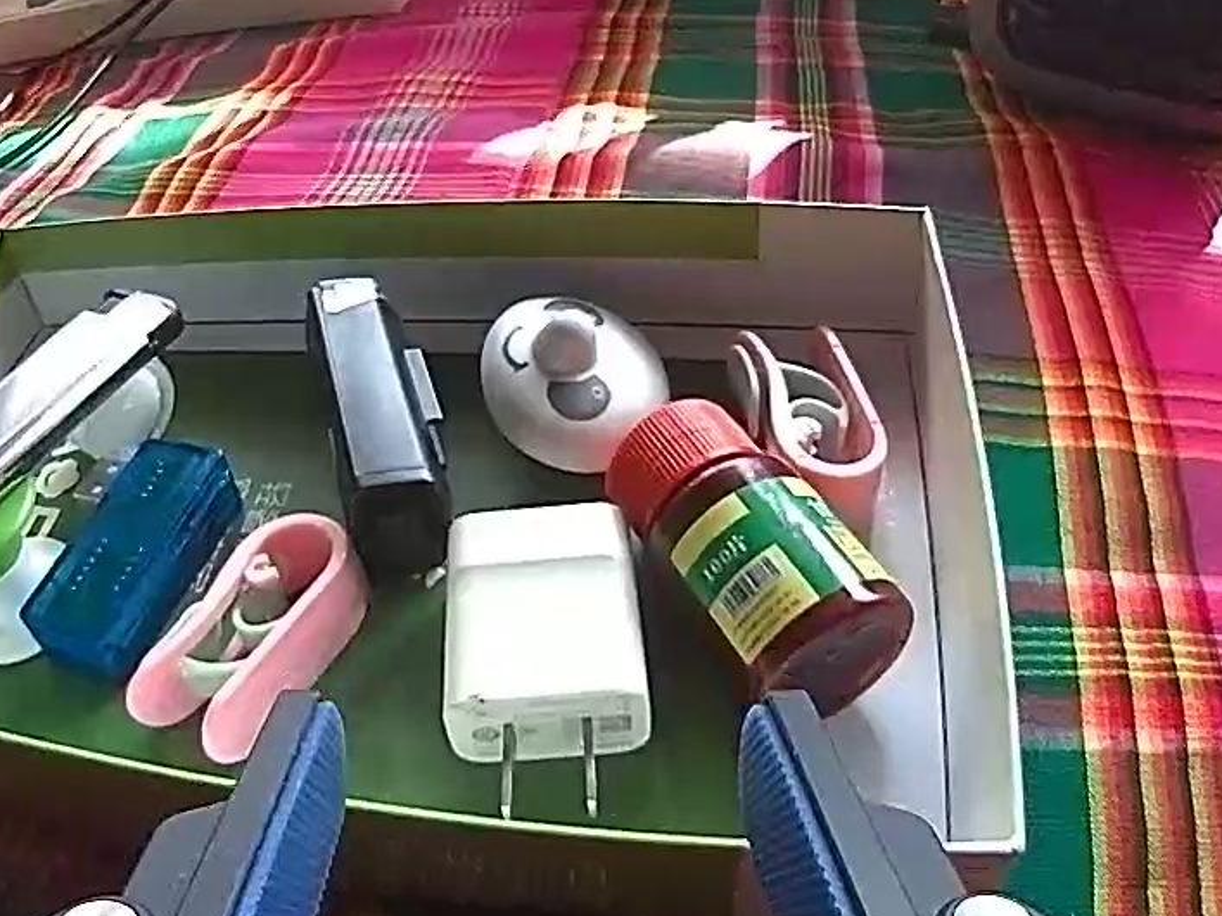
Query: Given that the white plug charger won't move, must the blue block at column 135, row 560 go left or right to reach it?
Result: right
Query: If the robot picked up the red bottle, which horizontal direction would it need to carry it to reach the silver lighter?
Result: left
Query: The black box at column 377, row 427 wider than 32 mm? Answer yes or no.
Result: no
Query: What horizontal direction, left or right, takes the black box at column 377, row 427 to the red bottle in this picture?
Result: right
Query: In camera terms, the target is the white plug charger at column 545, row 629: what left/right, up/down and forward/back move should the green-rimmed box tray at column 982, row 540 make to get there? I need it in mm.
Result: left: 70, then down: 15, then forward: 11
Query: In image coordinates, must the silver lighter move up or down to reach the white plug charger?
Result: down
